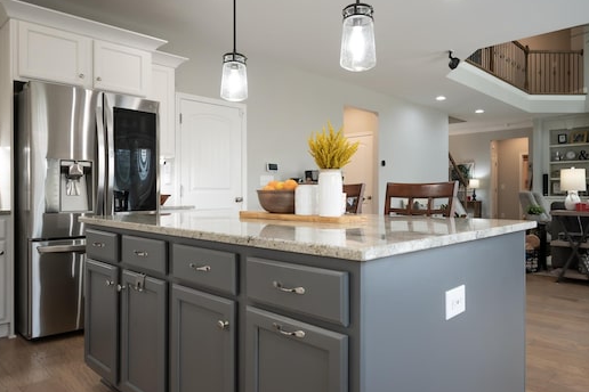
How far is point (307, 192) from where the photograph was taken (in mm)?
2043

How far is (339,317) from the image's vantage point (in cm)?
107

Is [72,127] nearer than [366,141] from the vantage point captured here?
Yes

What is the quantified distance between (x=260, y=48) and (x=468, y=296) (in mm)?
4026

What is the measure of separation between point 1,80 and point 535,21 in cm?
456

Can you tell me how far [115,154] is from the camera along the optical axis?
3403mm

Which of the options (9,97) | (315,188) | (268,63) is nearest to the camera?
(315,188)

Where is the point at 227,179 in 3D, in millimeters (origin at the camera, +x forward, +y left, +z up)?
(4781, 733, 185)

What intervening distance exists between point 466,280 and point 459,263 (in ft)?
0.28

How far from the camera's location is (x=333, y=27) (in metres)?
4.16

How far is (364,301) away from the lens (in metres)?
1.05

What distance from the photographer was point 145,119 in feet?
11.8

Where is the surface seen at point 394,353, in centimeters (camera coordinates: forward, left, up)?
(115, -27, -43)

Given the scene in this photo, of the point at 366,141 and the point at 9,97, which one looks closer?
the point at 9,97

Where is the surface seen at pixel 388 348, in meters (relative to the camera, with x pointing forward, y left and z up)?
(1.13, -0.25, -0.41)

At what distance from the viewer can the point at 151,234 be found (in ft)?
6.08

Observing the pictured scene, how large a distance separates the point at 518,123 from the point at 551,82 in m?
1.18

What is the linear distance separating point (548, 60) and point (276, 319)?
10.4m

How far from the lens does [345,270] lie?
42.6 inches

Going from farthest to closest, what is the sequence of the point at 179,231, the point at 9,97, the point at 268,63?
1. the point at 268,63
2. the point at 9,97
3. the point at 179,231

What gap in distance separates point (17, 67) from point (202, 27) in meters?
1.74

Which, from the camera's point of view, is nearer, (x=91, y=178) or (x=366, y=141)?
(x=91, y=178)

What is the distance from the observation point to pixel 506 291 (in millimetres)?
1714
